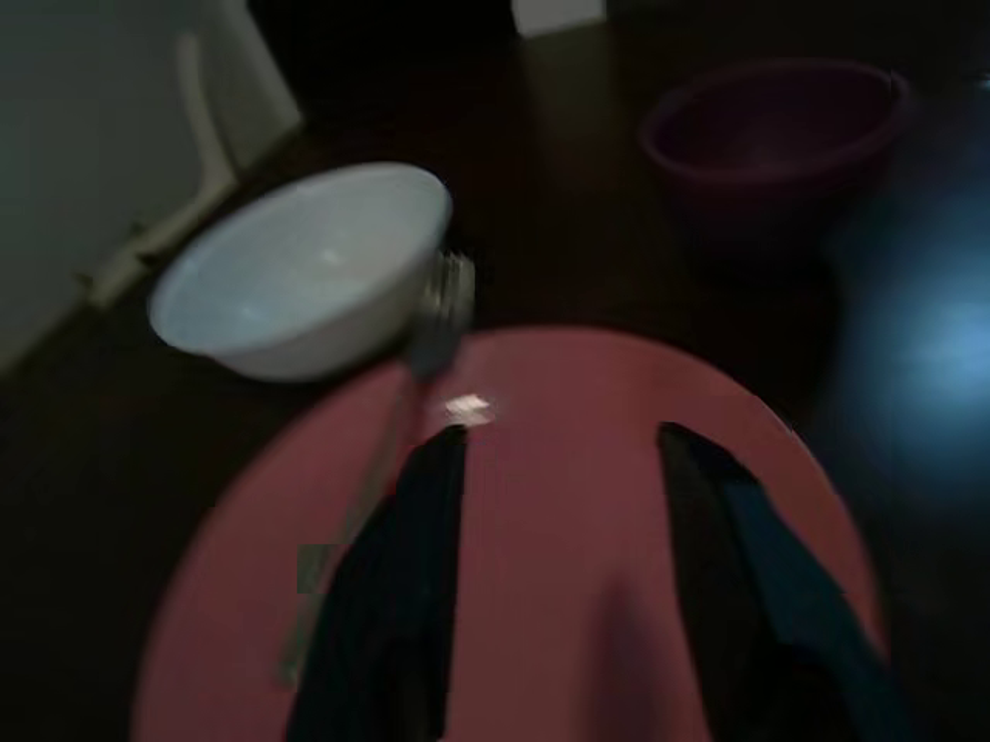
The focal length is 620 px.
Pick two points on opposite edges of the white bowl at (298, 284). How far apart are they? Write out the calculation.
True span ≈ 14.0 cm
Opposite edges: (182, 348), (450, 202)
Span in pixels = √((450 - 182)² + (348 - 202)²) = 305 px
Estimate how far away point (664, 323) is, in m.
0.259
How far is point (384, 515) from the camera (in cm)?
8.2
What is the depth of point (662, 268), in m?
0.288
